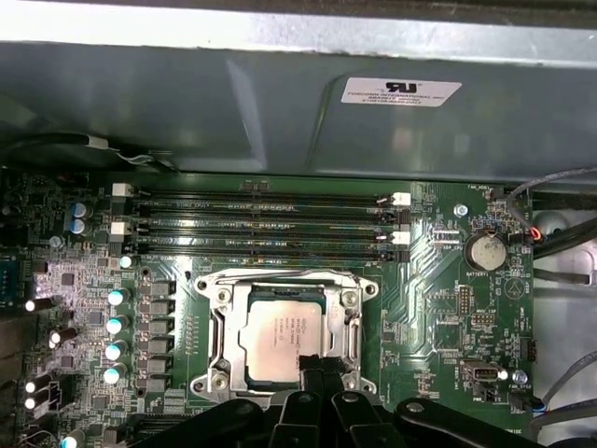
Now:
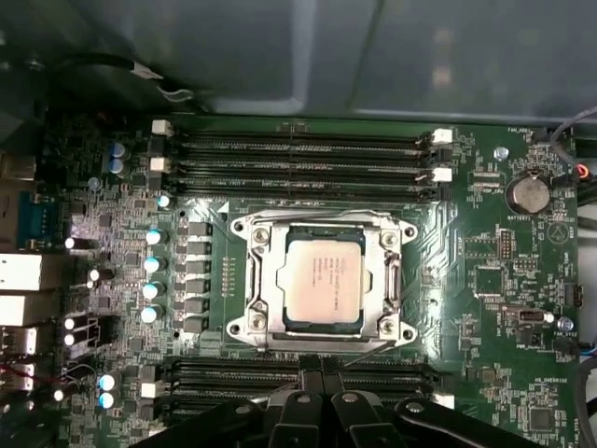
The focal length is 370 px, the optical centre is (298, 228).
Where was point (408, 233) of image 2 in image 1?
[369, 291]
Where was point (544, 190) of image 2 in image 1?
[501, 248]
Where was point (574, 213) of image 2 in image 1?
[530, 268]
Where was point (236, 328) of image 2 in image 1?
[200, 385]
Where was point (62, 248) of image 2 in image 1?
[24, 310]
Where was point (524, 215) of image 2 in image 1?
[482, 271]
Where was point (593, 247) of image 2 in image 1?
[549, 298]
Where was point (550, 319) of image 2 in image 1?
[504, 376]
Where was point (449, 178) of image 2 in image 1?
[407, 241]
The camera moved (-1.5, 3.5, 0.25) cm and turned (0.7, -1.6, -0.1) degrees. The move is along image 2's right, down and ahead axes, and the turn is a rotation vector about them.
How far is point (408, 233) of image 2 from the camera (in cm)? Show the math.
In image 1: (369, 291)
Lens distortion: small
Corrected for the turn = (369, 291) rotated by (-0.7, 1.6, 0.1) degrees = (380, 296)
Parallax in y = 296 - 233 = 63 px
Pixels from centre = 296 - 228 = 68 px
Depth = (focal length * move down - pixels from centre * move ahead) / parallax = (370 * 3.5 - 68 * 0.25) / 63 = (1295 - 17) / 63 = 1278 / 63 = 20.3 cm
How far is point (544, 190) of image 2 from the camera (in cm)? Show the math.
In image 1: (501, 248)
Lens distortion: small
Corrected for the turn = (501, 248) rotated by (-0.7, 1.6, 0.1) degrees = (515, 253)
Parallax in y = 253 - 190 = 63 px
Pixels from centre = 253 - 228 = 25 px
Depth = (focal length * move down - pixels from centre * move ahead) / parallax = (370 * 3.5 - 25 * 0.25) / 63 = (1295 - 6.25) / 63 = 1288.75 / 63 = 20.5 cm
